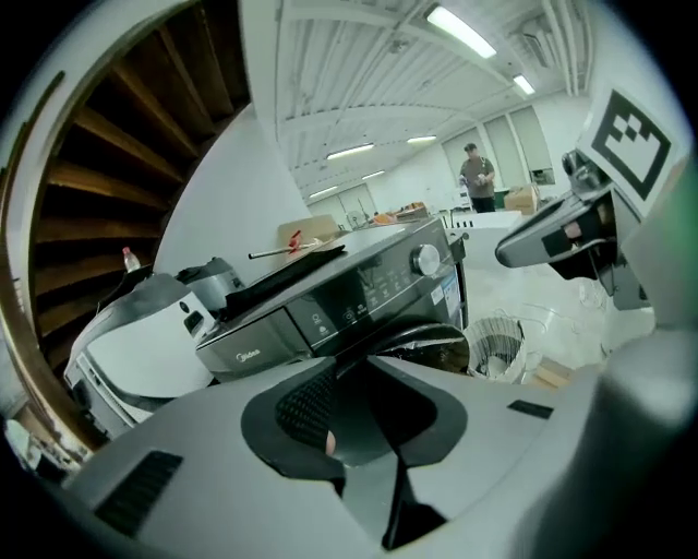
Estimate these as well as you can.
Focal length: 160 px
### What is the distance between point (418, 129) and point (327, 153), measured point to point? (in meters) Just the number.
2.69

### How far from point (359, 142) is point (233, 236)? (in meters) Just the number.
4.02

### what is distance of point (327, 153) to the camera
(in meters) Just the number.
3.58

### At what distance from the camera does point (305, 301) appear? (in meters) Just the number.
0.27

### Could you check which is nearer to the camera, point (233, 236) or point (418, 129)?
point (233, 236)

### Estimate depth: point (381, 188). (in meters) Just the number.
5.65

